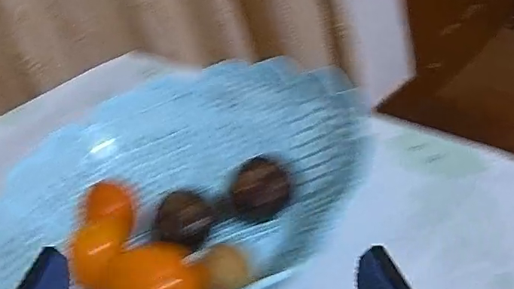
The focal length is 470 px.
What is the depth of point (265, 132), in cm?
28.9
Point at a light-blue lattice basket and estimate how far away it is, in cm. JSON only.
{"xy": [186, 127], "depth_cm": 32.0}
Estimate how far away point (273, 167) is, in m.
0.246
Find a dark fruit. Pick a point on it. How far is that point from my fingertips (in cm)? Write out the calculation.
Where the fingertips would meet: at (212, 262), depth ≈ 12.9 cm
Dark fruit: at (261, 189), depth ≈ 24.1 cm
Ahead = object depth − fingertip depth = 24.1 − 12.9 = 11.2 cm
Right of the fingertips ≈ 2.7 cm
Down from the fingertips ≈ -0.8 cm
Distance = √(ahead² + right² + down²) = √(11.2² + 2.7² + (-0.8)²) = 11.5 cm
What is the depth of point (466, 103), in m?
1.546
